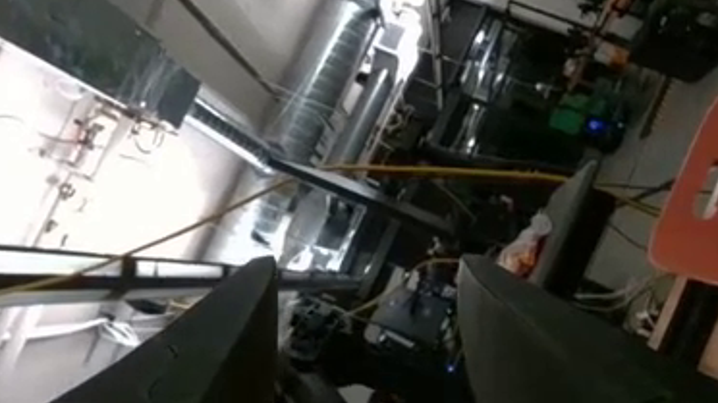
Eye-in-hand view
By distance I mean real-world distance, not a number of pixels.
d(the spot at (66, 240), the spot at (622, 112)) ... 410.9 cm
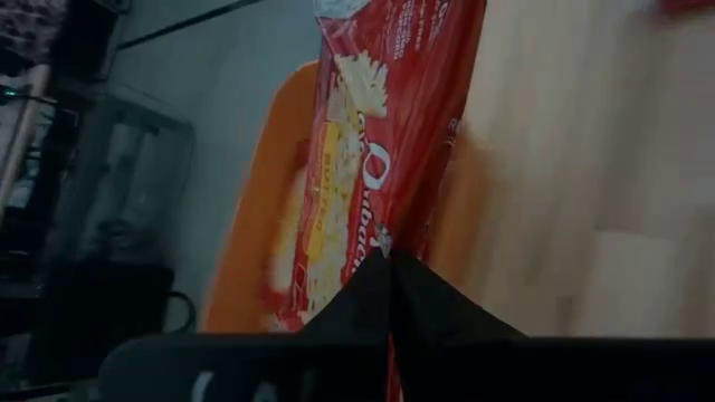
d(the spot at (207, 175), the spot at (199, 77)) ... 83.7 cm
